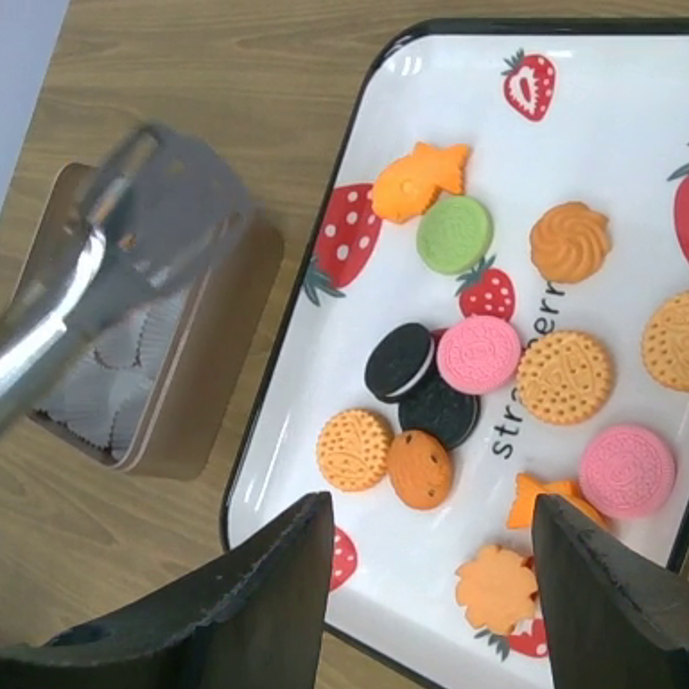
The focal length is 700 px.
(1) In standard image coordinates, is the x value of the cookies less than half the image width?
Solution: No
(2) If the box at pixel (218, 386) were pushed sideways toward the image's nearest edge, would it go right or left?
Solution: Left
